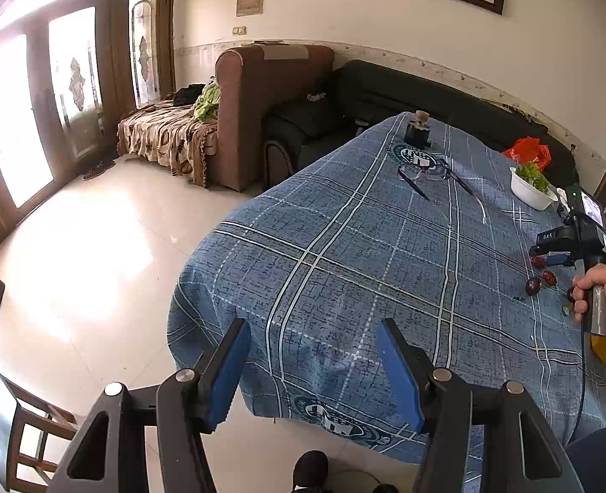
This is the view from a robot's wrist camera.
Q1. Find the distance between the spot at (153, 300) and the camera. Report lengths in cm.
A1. 106.0 cm

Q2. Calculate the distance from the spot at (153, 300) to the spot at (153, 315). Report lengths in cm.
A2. 8.3 cm

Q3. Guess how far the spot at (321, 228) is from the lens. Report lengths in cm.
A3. 31.4 cm

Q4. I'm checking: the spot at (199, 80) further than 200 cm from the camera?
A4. Yes

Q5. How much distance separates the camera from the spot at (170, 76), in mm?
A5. 2399 mm

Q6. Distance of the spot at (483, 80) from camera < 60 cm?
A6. No

